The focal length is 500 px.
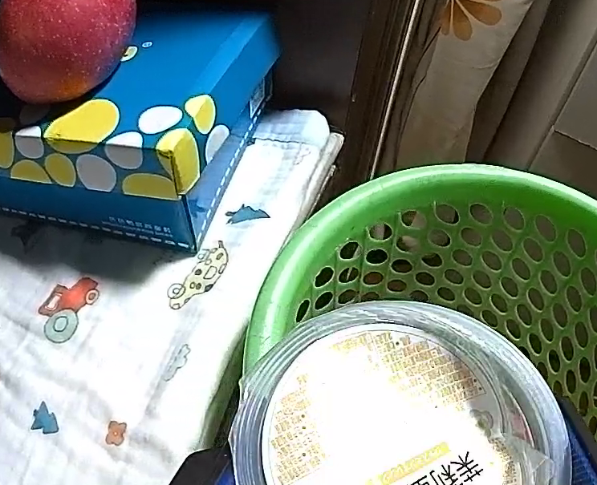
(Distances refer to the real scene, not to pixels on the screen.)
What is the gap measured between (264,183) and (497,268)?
0.555 feet

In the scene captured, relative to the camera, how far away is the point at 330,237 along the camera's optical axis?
0.785 ft

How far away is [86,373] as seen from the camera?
238 mm

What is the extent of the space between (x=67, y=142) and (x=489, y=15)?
1.685ft

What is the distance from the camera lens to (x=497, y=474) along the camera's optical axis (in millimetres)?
85

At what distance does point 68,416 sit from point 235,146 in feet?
0.629

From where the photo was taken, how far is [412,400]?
9.6 cm

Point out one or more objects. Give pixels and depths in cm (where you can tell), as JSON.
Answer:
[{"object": "green mesh basket", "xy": [491, 183]}, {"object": "printed foil lid", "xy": [400, 455], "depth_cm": 8.8}, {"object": "blue spotted box", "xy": [104, 135], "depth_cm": 22.7}, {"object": "red apple", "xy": [62, 18], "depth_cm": 20.5}]

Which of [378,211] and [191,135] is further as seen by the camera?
[378,211]

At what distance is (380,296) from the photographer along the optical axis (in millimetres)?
319

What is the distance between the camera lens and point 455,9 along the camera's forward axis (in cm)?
55.1

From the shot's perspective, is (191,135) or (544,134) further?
(544,134)

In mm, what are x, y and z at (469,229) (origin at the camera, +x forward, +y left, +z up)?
(307, -110, 9)

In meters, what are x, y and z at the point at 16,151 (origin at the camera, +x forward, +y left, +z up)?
(0.241, 0.160, 0.052)

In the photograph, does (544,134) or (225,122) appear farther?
(544,134)

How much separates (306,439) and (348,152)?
323 mm

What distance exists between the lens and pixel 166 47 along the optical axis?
0.277m

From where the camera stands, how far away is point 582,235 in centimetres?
27.4
